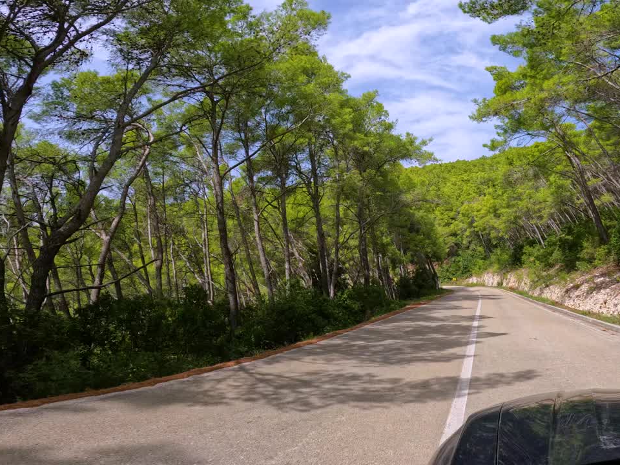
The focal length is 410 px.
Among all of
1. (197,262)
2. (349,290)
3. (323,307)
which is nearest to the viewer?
(323,307)

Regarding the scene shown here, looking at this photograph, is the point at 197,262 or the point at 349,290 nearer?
the point at 349,290

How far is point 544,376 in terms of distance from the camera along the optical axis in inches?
235

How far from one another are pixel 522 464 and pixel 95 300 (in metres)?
10.8

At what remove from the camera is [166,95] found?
14.0 meters

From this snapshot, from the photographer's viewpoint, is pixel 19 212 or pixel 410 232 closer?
pixel 19 212

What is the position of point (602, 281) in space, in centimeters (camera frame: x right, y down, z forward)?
(1175, 196, 1545)

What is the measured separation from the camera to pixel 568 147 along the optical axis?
19.4m

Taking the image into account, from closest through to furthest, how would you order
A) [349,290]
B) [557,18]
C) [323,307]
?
[557,18]
[323,307]
[349,290]

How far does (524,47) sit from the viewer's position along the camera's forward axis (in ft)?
49.6

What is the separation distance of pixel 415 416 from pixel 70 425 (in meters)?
3.70

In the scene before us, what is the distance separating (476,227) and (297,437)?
50.8 m

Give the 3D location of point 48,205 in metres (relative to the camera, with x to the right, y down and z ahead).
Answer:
(-11.88, -1.22, 20.01)

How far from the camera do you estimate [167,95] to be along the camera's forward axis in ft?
45.8

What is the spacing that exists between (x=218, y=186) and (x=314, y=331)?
6135 mm

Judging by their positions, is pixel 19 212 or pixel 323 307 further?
pixel 323 307

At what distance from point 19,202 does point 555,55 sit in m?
18.9

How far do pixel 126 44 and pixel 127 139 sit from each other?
29.3ft

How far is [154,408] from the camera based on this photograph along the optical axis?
5.20m

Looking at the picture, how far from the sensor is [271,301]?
14643 mm

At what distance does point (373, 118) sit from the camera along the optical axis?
22591 mm

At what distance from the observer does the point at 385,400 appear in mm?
5351

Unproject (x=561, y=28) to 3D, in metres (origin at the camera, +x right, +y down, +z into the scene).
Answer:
(7.07, -5.75, 10.93)
